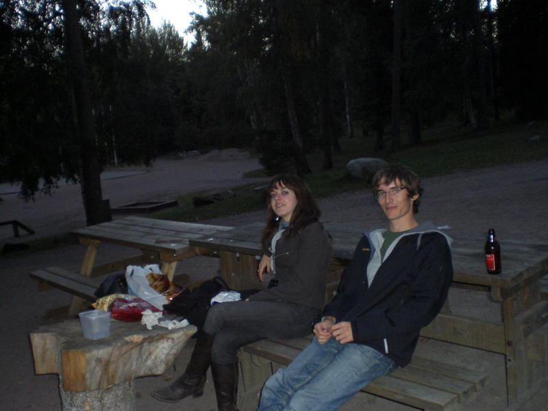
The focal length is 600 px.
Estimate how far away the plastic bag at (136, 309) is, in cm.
344.0
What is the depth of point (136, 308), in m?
3.393
